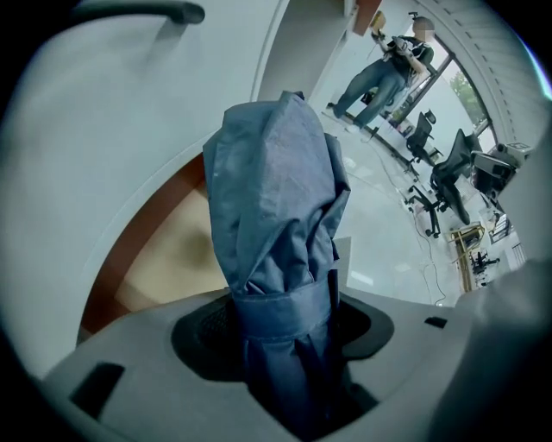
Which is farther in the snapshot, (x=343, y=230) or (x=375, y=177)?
(x=375, y=177)

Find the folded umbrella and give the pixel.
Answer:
(276, 180)

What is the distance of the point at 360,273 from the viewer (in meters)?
0.428

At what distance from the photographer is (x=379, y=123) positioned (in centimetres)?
170.3

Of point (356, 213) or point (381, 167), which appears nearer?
point (356, 213)

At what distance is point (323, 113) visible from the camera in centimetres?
133.9

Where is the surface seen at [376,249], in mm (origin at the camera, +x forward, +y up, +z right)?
(509, -129, 443)

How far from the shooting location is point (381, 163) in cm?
116.3

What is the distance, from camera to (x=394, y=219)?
0.691 metres

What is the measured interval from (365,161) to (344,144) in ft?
0.772

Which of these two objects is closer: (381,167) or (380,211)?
(380,211)

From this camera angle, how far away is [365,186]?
727 millimetres

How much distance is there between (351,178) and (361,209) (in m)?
0.230

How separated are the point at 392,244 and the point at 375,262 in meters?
0.215

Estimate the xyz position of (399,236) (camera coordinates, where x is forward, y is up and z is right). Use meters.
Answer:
(0.634, -0.088, 0.743)

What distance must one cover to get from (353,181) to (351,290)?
76.9 cm

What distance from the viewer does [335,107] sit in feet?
4.051

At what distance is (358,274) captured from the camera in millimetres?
423
